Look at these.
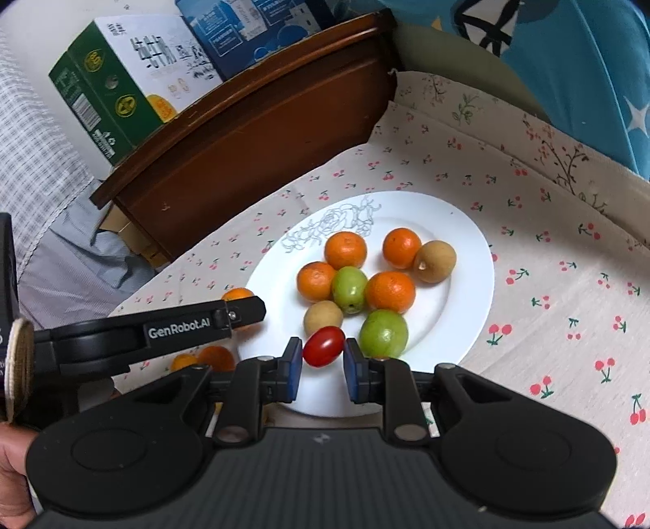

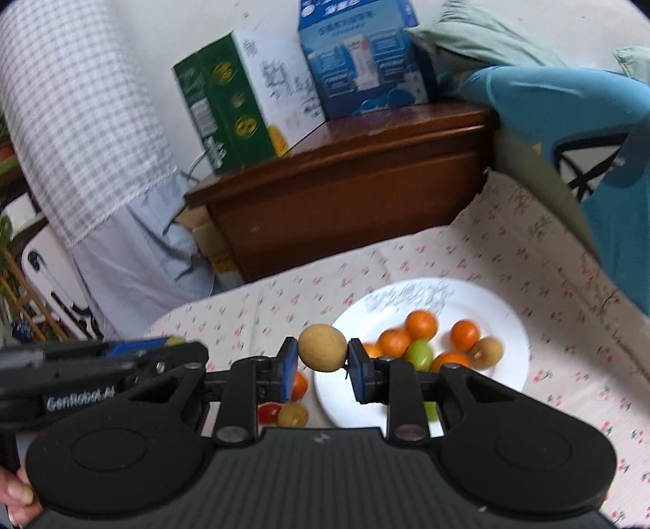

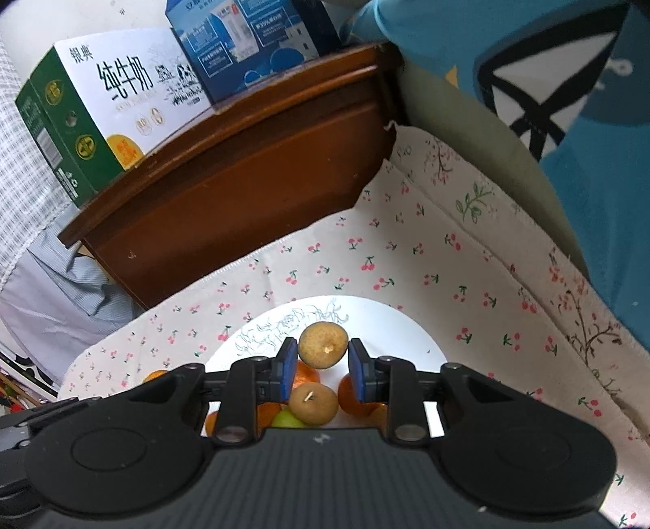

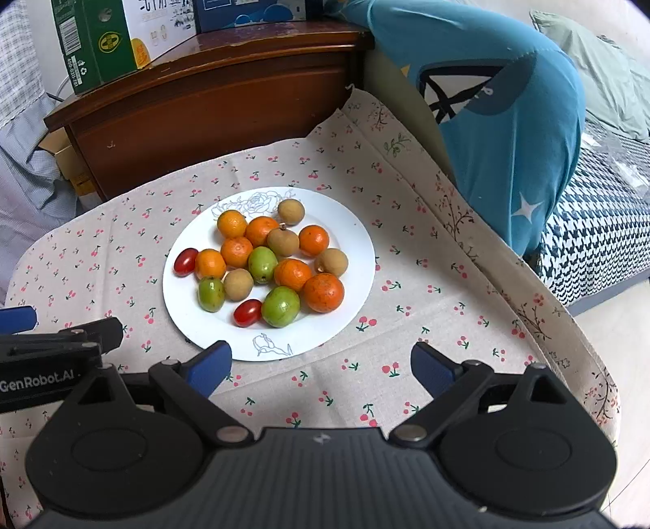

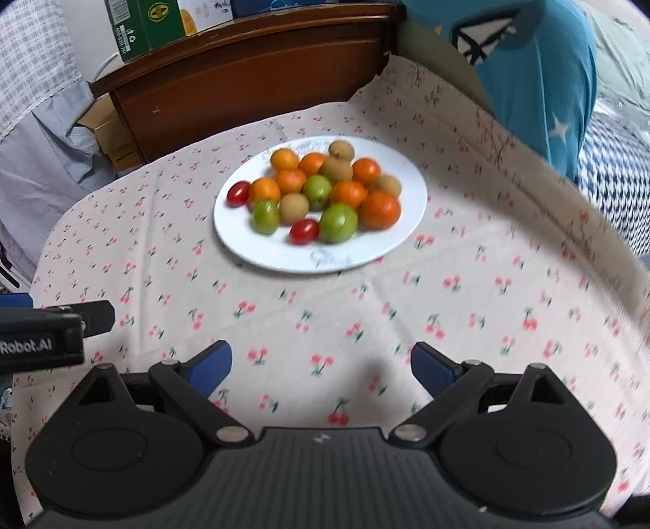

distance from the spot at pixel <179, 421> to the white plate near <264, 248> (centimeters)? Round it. 20
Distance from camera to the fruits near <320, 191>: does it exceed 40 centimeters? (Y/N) N
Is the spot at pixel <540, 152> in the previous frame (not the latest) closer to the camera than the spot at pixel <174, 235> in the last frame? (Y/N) Y
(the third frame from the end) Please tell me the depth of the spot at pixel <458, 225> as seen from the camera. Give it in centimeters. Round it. 21
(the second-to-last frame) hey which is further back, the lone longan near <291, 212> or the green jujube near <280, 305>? lone longan
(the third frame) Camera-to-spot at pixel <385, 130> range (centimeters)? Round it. 30
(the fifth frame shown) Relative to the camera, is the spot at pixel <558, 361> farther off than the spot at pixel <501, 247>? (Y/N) N
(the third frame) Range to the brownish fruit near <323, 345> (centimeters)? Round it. 14
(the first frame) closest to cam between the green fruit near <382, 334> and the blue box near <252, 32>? green fruit
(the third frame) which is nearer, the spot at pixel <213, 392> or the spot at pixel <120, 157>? spot at pixel <213, 392>
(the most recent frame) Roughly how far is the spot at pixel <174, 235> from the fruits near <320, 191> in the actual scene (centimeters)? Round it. 16
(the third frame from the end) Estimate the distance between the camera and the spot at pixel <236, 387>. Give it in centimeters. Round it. 8
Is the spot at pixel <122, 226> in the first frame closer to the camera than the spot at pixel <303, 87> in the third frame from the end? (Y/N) N
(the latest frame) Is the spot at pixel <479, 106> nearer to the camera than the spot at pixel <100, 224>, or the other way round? spot at pixel <479, 106>
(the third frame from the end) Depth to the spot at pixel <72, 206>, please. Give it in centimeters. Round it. 53
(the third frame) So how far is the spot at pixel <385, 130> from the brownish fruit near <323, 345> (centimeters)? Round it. 25
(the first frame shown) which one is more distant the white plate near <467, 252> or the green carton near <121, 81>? green carton
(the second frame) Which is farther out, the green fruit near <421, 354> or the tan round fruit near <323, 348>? green fruit
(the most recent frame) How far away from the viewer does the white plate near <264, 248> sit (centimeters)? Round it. 25
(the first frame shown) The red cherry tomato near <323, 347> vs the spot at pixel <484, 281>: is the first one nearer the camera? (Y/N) Y
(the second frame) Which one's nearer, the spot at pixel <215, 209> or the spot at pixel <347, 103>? spot at pixel <215, 209>
